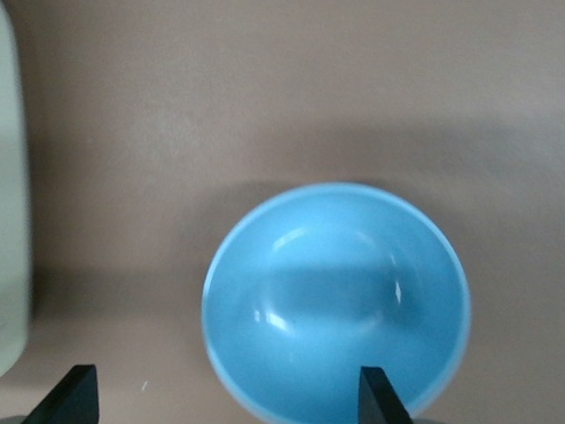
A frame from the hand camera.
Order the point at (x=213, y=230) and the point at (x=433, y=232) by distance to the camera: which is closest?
The point at (x=433, y=232).
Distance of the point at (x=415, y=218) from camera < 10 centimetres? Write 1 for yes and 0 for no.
0
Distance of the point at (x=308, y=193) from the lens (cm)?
Around 24 centimetres.
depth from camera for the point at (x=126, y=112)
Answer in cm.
Around 26 centimetres.
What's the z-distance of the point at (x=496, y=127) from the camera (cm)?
Around 26 centimetres.
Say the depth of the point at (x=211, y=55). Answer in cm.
Around 25 centimetres.
